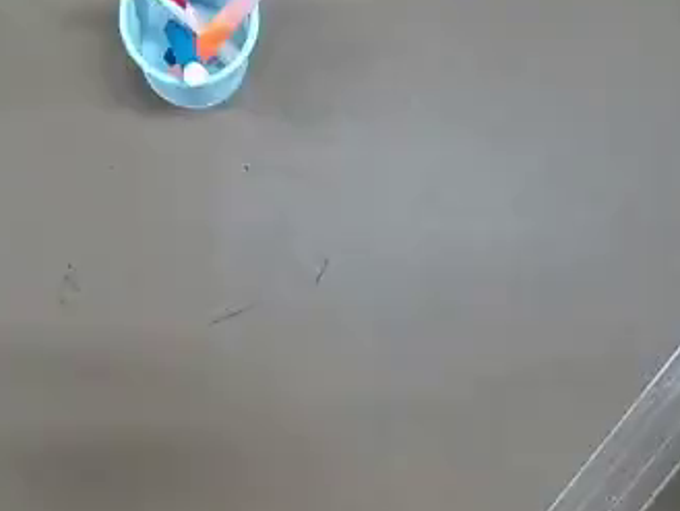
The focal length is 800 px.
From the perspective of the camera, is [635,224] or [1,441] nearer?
[1,441]

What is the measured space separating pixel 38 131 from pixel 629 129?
1.499 ft

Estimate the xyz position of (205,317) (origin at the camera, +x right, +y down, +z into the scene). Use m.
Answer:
(-0.104, 0.048, 0.611)

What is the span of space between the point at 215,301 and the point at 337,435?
0.465 ft

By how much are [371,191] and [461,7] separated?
0.518 feet

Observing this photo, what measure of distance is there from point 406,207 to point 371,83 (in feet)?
0.33

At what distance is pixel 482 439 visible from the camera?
25.00 inches

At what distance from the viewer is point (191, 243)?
61.0 cm

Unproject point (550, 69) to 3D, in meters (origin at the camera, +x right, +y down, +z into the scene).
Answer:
(0.162, -0.144, 0.640)

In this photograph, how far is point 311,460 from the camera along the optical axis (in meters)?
0.62

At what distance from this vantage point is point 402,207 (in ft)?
2.06

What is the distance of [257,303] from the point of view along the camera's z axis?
0.61m

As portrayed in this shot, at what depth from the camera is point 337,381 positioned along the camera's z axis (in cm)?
62.3

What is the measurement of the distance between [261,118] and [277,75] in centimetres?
3.5

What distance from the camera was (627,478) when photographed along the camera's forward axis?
25.47 inches

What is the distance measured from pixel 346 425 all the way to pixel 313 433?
0.03m

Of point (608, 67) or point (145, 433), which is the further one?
point (608, 67)

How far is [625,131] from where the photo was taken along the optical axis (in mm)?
647

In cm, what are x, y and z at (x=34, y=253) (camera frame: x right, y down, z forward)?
(-23.4, -0.2, 59.6)

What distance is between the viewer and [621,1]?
646 mm
